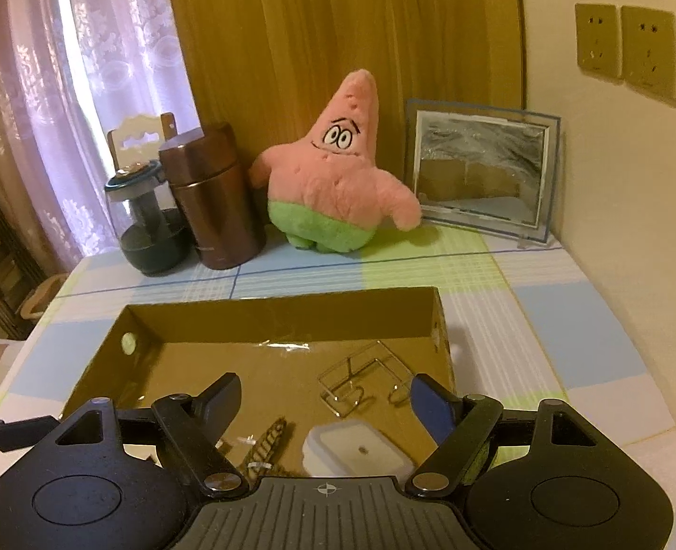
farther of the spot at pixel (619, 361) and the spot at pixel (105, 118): The spot at pixel (105, 118)
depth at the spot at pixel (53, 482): 4.1 centimetres
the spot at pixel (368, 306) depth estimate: 32.2 centimetres
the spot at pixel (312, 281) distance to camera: 43.8 centimetres
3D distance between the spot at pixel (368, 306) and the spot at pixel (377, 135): 24.6 centimetres
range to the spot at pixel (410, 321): 32.8 centimetres
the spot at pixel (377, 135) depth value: 44.3 centimetres
